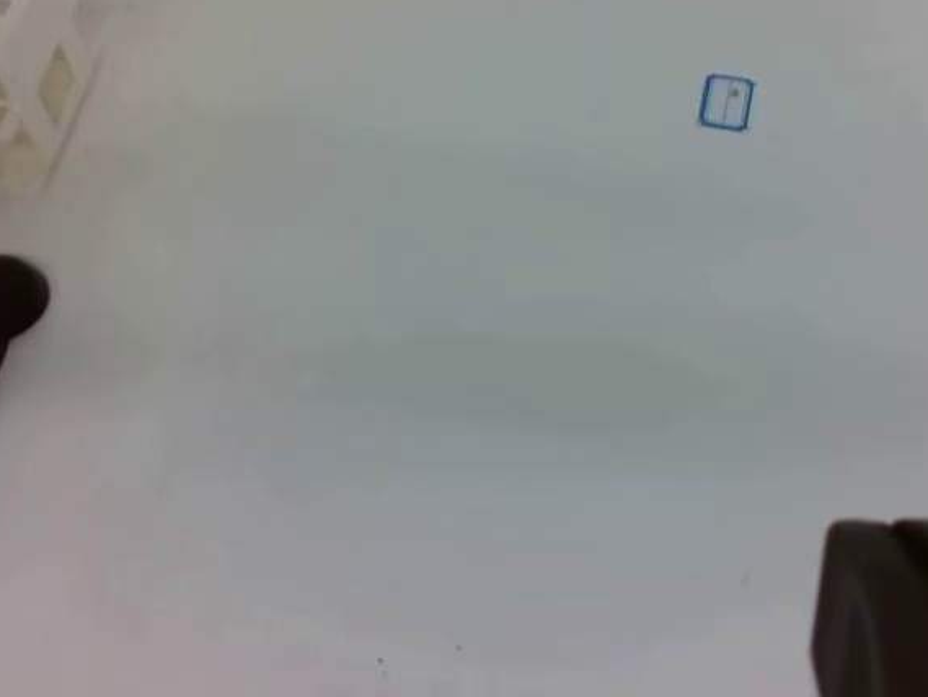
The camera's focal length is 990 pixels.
Query: Quick check: width of the small blue-outlined square sticker near 728,93, in inches? Leave out the unit.
Result: 1.0
Query: From where this photo was taken, how far away is the small blue-outlined square sticker near 728,93, in inches? Leave out the unit.
Result: 21.8
